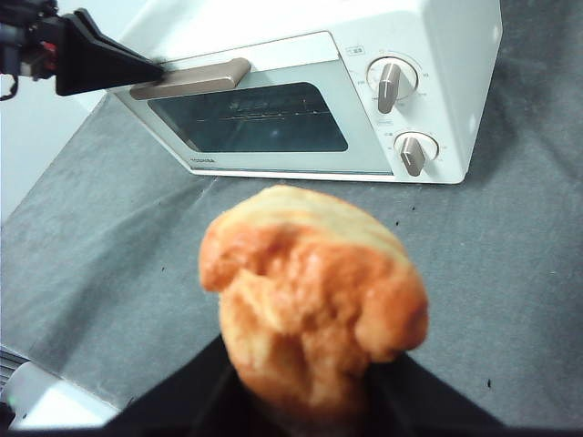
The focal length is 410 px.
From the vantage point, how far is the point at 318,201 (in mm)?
101

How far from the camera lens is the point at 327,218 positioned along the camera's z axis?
3.66 inches

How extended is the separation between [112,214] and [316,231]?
0.635 metres

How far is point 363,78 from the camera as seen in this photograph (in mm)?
301

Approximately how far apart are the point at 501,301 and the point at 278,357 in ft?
0.981

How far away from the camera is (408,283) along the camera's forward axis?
0.081m

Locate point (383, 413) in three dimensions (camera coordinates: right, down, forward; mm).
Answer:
(16, 36, 76)

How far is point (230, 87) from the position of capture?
1.078 ft

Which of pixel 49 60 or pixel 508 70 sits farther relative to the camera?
pixel 508 70

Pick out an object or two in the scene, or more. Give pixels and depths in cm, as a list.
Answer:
- bread (314, 295): 7.7 cm
- oven (428, 55): 26.6 cm

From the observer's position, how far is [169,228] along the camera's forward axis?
564mm

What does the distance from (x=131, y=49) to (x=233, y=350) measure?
0.380m

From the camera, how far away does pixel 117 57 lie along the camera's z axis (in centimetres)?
35.9

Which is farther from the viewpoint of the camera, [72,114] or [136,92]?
[72,114]

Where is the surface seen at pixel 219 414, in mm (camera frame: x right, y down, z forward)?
(-15, 37, 77)

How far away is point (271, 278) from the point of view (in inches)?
3.14

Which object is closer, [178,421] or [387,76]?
[178,421]

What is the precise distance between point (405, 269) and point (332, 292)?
0.017 m
